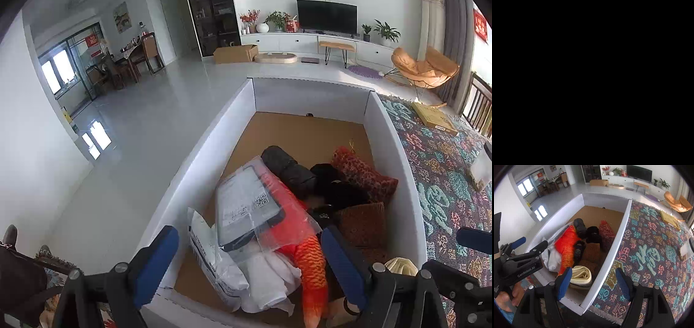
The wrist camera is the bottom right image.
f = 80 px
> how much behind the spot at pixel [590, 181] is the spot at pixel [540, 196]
885mm
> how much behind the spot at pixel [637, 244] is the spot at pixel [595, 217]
108mm
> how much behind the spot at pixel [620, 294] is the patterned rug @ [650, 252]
50mm
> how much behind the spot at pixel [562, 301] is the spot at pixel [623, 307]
44mm
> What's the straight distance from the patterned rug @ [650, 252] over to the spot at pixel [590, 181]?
3059mm
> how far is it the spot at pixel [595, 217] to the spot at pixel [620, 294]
368mm
